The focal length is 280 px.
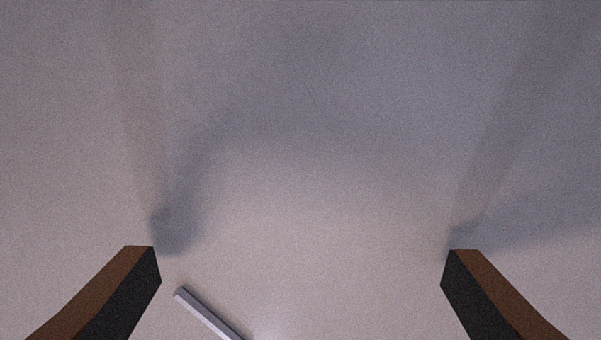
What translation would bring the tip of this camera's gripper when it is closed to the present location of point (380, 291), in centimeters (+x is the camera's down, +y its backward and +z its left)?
(1.8, -1.8, -3.6)

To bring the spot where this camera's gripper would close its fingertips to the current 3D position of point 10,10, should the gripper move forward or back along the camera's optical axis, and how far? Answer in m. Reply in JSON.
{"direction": "back", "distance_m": 0.024}

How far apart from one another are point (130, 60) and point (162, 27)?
0.050 ft

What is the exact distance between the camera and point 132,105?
0.308 ft

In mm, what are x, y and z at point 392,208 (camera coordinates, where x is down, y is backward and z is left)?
(15, -108, -35)

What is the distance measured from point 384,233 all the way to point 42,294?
15.9 cm

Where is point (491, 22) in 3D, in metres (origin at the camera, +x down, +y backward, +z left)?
(-0.043, -0.081, -0.055)

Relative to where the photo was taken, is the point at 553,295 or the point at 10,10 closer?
the point at 10,10

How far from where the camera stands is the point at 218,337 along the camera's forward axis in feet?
0.461

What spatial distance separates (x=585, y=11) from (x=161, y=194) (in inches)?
5.80

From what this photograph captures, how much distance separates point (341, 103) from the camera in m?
0.092

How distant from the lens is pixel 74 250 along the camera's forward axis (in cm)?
12.0

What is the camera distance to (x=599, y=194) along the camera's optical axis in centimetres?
10.3

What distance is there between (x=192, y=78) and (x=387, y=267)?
4.12 inches

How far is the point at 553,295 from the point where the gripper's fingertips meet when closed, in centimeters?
11.4

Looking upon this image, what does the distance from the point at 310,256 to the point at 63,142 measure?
0.333 feet

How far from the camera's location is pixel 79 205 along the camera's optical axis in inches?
4.34

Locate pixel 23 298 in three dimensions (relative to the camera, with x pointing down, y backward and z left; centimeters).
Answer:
(6.1, -13.2, 13.1)

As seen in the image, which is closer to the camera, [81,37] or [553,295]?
[81,37]

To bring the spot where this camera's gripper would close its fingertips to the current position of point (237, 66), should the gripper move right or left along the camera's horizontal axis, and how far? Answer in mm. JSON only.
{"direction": "left", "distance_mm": 20}

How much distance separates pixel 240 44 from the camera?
0.280 feet

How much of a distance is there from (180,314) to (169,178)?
73mm

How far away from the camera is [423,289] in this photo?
0.407 ft

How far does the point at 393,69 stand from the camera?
0.087 meters
